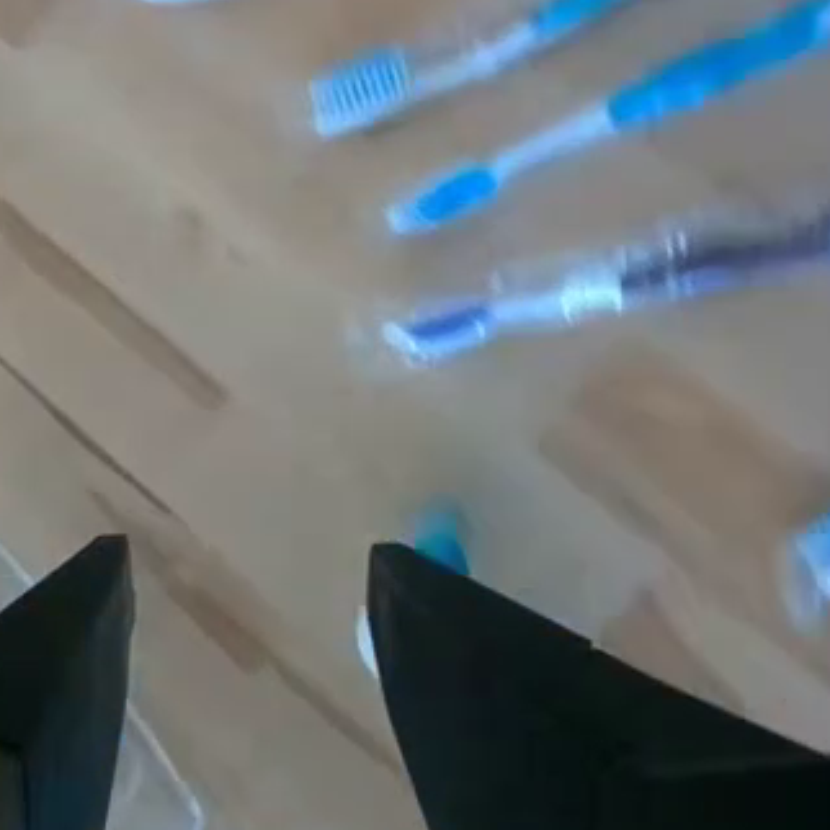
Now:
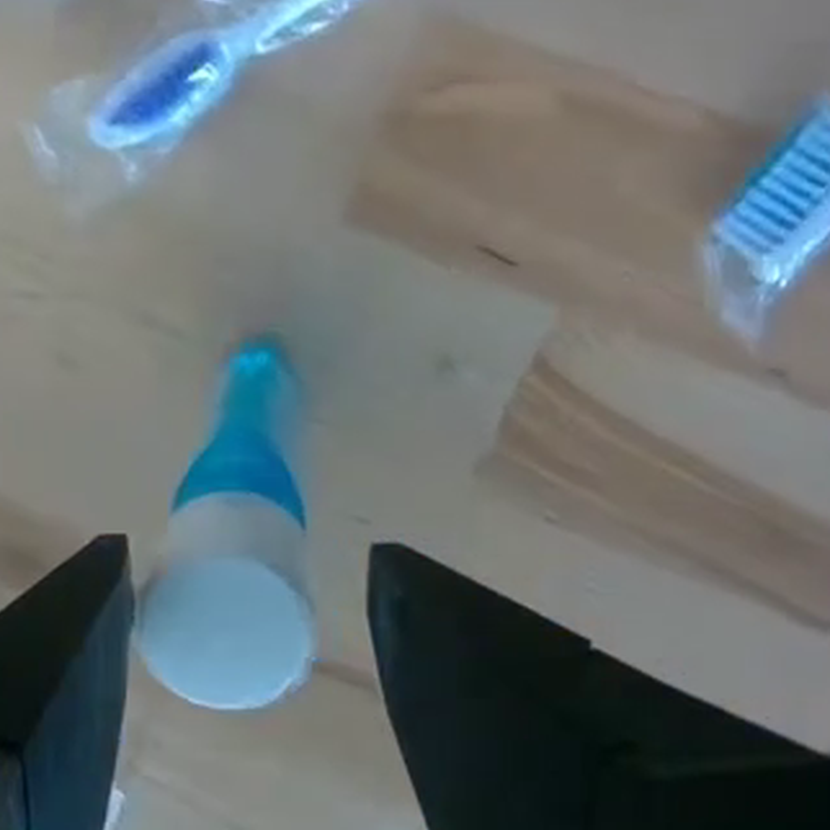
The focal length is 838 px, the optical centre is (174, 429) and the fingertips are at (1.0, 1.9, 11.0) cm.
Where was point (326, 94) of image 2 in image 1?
[548, 366]
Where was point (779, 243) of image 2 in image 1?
out of view
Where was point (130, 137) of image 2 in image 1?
[412, 346]
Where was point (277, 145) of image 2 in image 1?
[505, 386]
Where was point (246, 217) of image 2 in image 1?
[467, 424]
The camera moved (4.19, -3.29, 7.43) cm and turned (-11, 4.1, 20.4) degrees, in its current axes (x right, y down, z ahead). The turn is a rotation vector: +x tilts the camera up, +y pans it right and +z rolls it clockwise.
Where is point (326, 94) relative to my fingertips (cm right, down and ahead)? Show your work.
In image 1: (548, 366)
Lens distortion: small
Without the rotation = (548, 366) rotated by (11, -4.1, -20.4) degrees = (421, 86)
Shift in x = 421 - 326 = 95 px
Pixels from centre = 421 - 174 = 247 px
Depth = (focal length · move right - pixels from centre · move ahead) / shift = (838 · 4.19 - 247 · 7.43) / 95 = (3511.22 - 1835.21) / 95 = 1676.01 / 95 = 17.6 cm
Right of the camera = (x - centre x) · depth / focal length = (326 - 174) · 17.6 / 838 = 3.2 cm
Down from the camera = (y - centre y) · depth / focal length = (94 - 429) · 17.6 / 838 = -7.0 cm
From the fingertips = (right, down, depth) - fingertips = (3.2, -7.0, 17.6) - (1.0, 1.9, 11.0) = (2.2, -8.9, 6.6) cm
If I closed now, would that point be between the fingertips? no
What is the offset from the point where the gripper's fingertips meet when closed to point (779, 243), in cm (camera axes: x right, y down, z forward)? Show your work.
In image 1: out of view, so can't triangulate
Depth ≈ 16.5 cm
Right of the camera ≈ 12.1 cm
Down from the camera ≈ -3.7 cm
From the fingertips = (right, down, depth) - fingertips = (12.1, -3.7, 16.5) - (1.0, 1.9, 11.0) = (11.1, -5.6, 5.5) cm
If I closed now, would that point be between the fingertips? no
